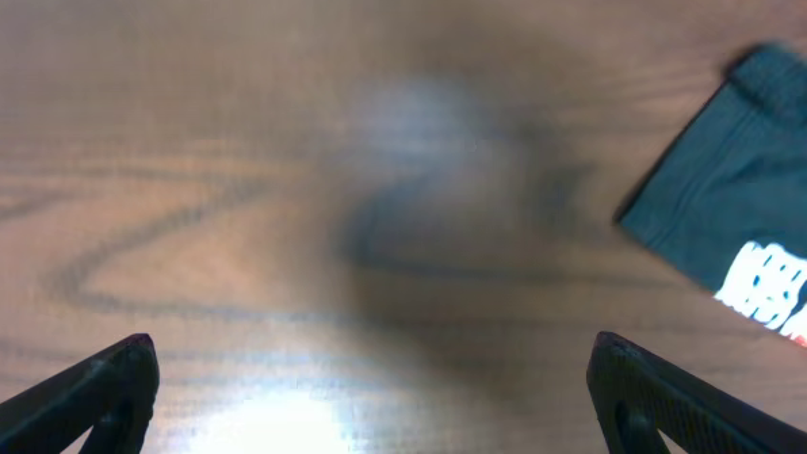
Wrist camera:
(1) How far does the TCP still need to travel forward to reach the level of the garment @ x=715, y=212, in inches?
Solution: 4.2 in.
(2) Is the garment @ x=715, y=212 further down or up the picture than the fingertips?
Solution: Up.
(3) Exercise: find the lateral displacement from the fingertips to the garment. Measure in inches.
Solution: 6.1 in right.
